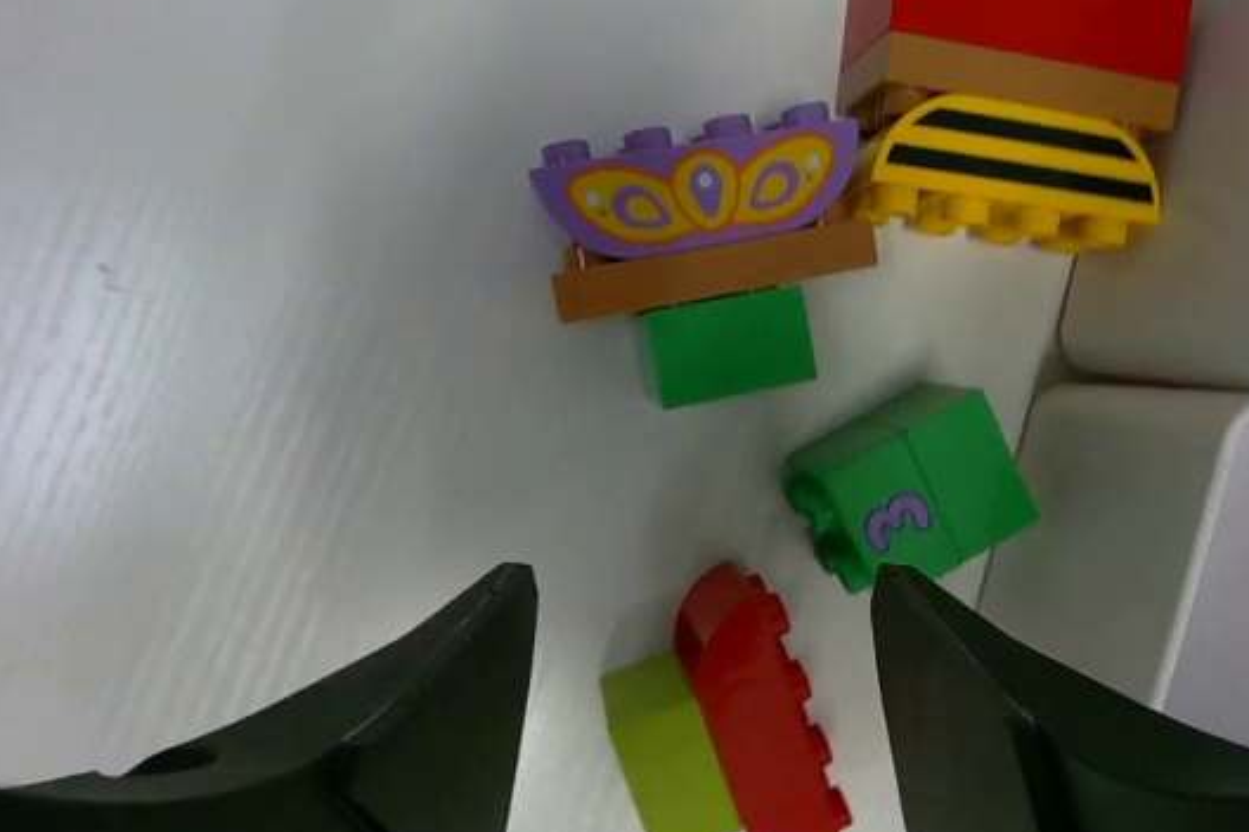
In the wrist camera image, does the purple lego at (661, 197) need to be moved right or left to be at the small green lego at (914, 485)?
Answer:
right
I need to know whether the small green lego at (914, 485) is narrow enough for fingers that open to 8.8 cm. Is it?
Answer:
yes
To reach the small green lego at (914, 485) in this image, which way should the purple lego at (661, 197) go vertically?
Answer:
down
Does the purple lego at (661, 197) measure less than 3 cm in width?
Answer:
yes
